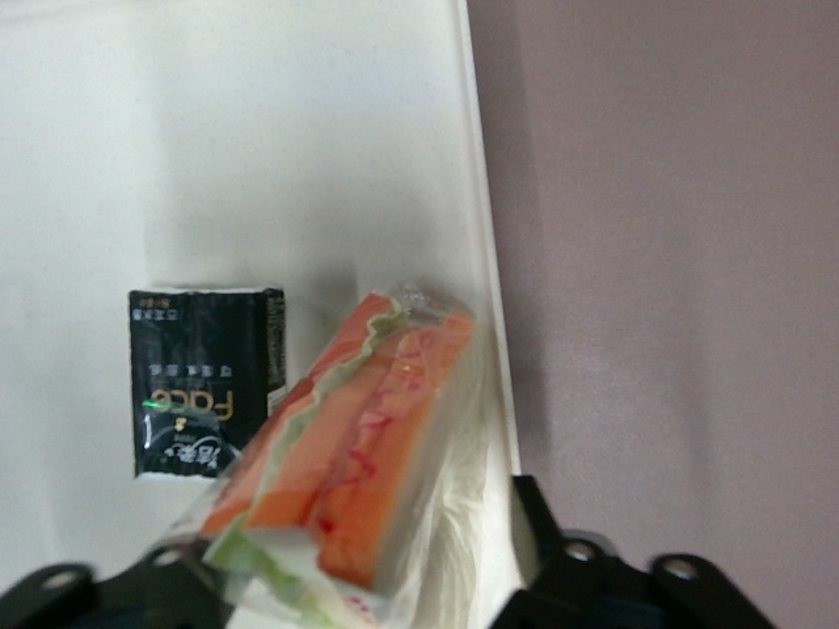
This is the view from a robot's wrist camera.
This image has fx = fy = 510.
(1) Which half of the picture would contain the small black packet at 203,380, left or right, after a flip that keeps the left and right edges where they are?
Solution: left
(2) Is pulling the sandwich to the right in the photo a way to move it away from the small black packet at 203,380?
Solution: yes
